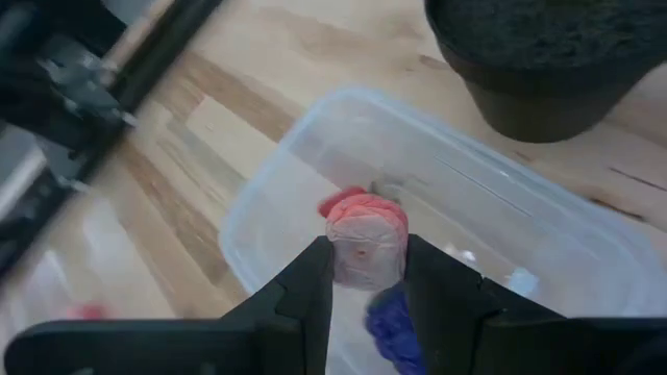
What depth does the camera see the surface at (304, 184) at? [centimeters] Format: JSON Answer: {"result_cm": 28.7}
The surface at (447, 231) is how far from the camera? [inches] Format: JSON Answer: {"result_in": 8.8}
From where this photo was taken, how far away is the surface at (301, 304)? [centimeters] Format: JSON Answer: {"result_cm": 6.3}
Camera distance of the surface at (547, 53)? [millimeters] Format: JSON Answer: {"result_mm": 151}
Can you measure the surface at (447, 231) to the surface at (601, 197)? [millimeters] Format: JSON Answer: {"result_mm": 88}
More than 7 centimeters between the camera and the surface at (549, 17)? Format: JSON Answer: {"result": true}
